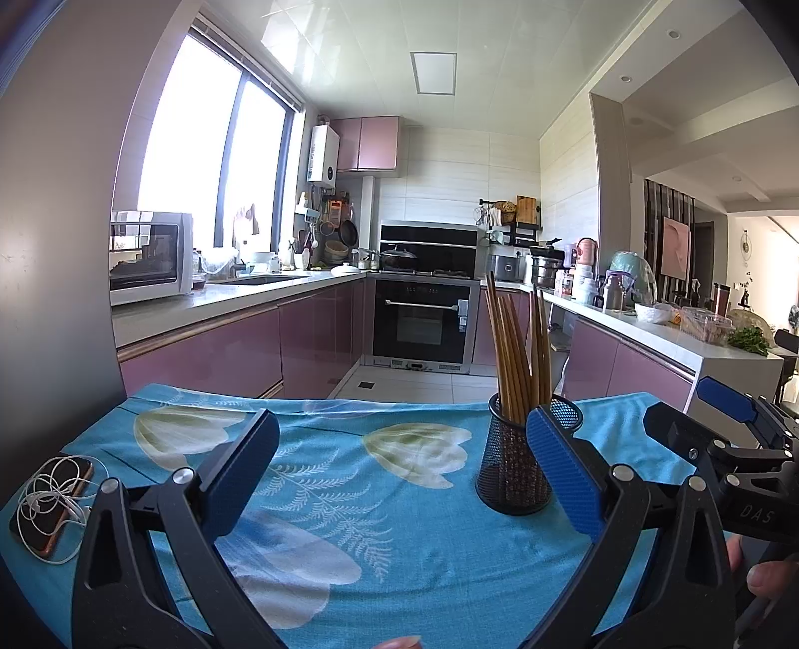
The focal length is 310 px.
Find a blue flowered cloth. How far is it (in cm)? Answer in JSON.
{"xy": [364, 537], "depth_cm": 20.7}
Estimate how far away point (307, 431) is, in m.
0.352
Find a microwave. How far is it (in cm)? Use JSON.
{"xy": [148, 244], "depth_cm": 60.4}
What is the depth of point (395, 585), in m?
0.160
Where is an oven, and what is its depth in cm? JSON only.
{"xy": [423, 321], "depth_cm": 248.9}
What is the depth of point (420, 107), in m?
2.232
